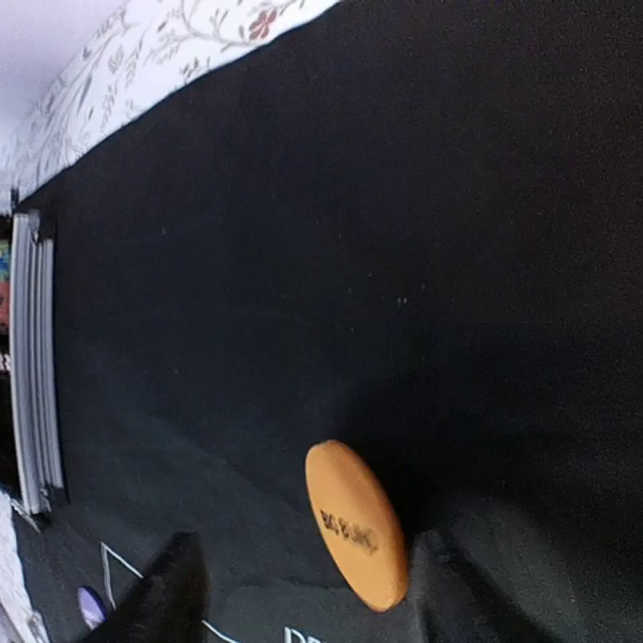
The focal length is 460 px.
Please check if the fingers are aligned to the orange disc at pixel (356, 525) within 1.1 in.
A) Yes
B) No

A) Yes

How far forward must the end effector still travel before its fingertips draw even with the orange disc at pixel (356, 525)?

1.2 cm.

